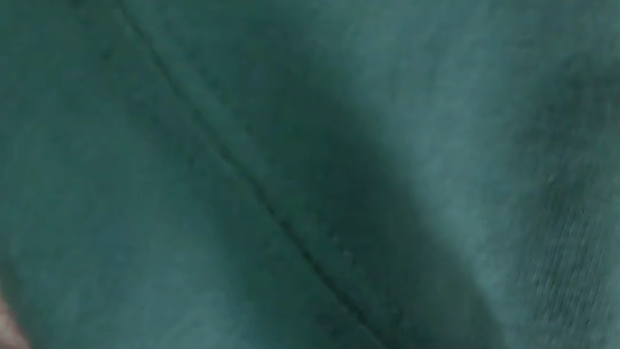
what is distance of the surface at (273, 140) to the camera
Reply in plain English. Around 0.11 m.
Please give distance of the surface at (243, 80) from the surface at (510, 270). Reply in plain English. Around 0.04 m.
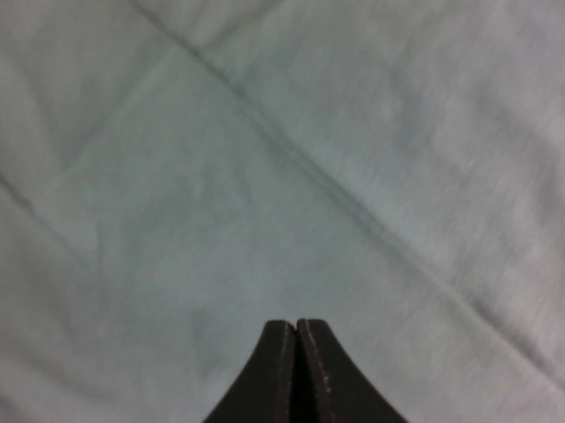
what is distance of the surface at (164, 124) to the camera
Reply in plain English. Around 0.23 m.
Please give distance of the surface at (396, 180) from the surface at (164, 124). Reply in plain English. Around 0.10 m.
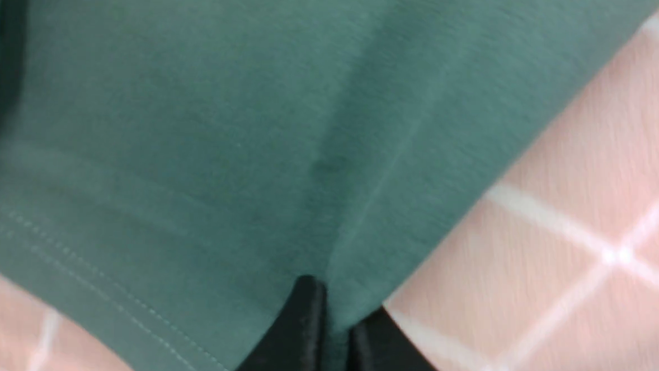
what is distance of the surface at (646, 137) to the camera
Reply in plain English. Around 0.11 m.
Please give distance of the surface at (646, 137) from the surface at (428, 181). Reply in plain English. Around 0.05 m.
